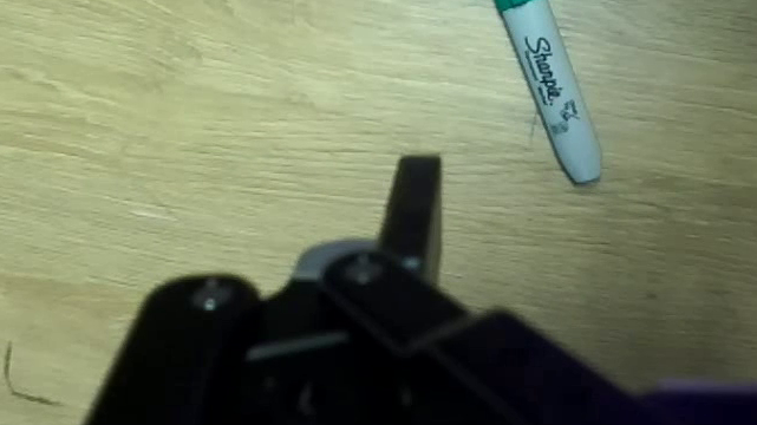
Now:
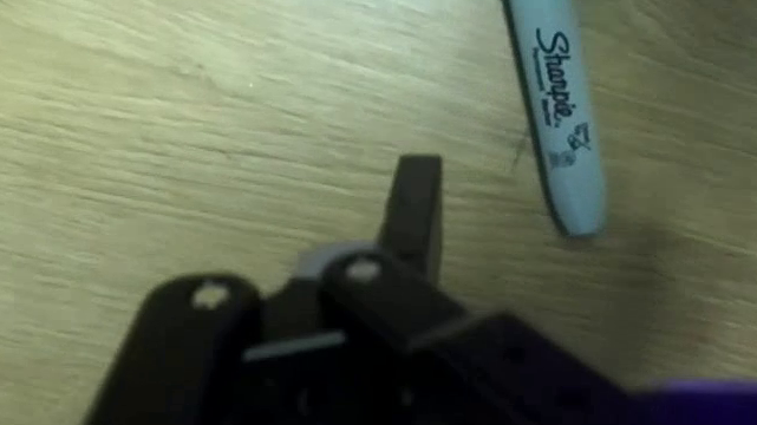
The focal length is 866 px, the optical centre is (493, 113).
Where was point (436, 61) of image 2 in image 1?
[463, 70]
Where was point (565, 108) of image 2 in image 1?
[554, 91]
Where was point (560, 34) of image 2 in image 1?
[542, 39]
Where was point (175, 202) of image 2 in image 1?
[302, 189]
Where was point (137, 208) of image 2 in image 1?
[278, 196]
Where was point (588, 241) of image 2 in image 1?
[594, 187]
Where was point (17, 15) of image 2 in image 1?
[186, 78]
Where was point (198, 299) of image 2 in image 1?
on the gripper
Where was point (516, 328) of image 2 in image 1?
on the gripper
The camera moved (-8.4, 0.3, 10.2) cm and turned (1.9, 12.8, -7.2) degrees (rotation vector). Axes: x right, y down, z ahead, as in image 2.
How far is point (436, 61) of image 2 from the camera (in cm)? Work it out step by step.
In image 1: (463, 70)
Lens distortion: small
Without the rotation = (463, 70) rotated by (-1.9, -12.8, 7.2) degrees = (269, 82)
Shift in x = 269 - 436 = -167 px
Pixels from centre = 269 - 493 = -224 px
Depth = (focal length * move right - pixels from centre * move ahead) / shift = (866 * (-8.4) - (-224) * 10.2) / (-167) = (-7274.4 - (-2284.8)) / (-167) = -4989.6 / (-167) = 29.9 cm
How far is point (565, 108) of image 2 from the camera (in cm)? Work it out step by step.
In image 1: (554, 91)
Lens distortion: small
Without the rotation = (554, 91) rotated by (-1.9, -12.8, 7.2) degrees = (360, 115)
Shift in x = 360 - 565 = -205 px
Pixels from centre = 360 - 493 = -133 px
Depth = (focal length * move right - pixels from centre * move ahead) / shift = (866 * (-8.4) - (-133) * 10.2) / (-205) = (-7274.4 - (-1356.6)) / (-205) = -5917.8 / (-205) = 28.9 cm
